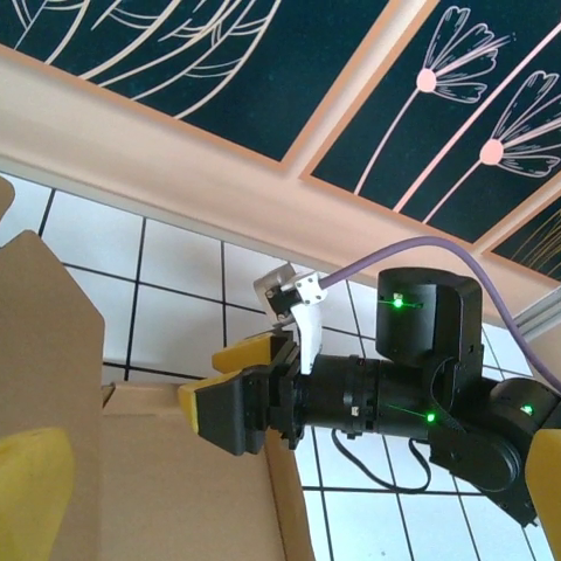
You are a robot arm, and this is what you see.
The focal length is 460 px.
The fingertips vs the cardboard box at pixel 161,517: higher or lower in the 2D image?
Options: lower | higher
higher
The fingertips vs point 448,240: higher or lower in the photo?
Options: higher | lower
lower
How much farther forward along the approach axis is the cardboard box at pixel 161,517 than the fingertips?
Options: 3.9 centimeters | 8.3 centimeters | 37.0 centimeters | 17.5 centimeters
17.5 centimeters
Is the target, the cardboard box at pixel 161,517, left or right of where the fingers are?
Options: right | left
left
